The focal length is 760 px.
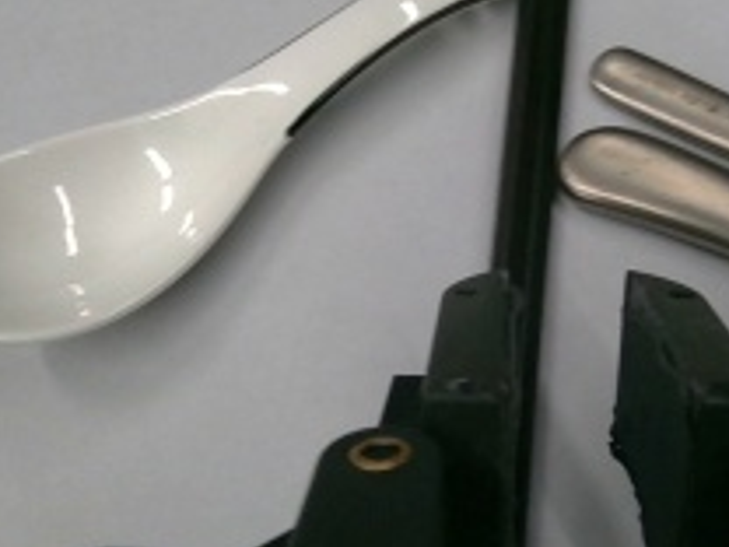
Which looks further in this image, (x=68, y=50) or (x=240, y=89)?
(x=68, y=50)

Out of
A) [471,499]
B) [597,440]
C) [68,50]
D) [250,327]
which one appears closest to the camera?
[471,499]

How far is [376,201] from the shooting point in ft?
0.496

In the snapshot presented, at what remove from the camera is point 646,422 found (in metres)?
0.081

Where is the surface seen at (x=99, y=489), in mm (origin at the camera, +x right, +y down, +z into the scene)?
(-45, 37, 140)

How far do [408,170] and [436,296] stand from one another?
28mm

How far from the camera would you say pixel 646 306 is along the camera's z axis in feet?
0.286

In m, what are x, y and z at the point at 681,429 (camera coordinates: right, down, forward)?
(0.031, 0.015, 0.070)

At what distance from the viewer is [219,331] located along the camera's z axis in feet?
0.482

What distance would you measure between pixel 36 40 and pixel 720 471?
0.575ft

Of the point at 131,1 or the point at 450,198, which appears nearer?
the point at 450,198

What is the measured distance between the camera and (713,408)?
67mm

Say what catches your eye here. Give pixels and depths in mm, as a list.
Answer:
- white ceramic spoon [152, 201]: 149 mm
- black chopstick [530, 120]: 148 mm

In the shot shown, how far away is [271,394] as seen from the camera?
0.459 ft

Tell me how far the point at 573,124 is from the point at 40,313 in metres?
0.103

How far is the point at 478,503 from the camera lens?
0.075 m

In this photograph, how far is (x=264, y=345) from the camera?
14.4cm
